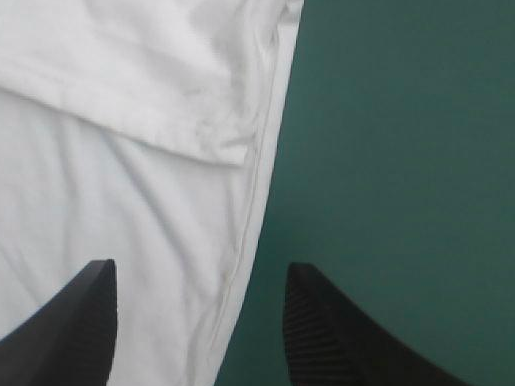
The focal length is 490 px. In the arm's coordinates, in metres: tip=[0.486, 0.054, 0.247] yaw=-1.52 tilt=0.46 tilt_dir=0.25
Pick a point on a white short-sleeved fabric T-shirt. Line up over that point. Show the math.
White short-sleeved fabric T-shirt: at (79, 102)
Where the gripper would land: (223, 247)
Gap right in the picture: about -0.088 m
Gap up in the picture: about 0.086 m
Picture right, in the arm's axes = (cos(yaw), sin(yaw)) = (cos(-1.52), sin(-1.52)) = (0.051, -0.999)
Picture up, in the arm's axes = (-sin(yaw), cos(yaw)) = (0.999, 0.051)
Move = gap right * picture right + gap up * picture up = -0.088 * (0.051, -0.999) + 0.086 * (0.999, 0.051) = (0.081, 0.092) m
New position = tip + move = (0.486, 0.054) + (0.081, 0.092) = (0.567, 0.146) m
Length of the move = sqrt(0.081^2 + 0.092^2) = 0.123 m
Lined up before the move (within 0.02 m)? 0.123 >= 0.02, so no
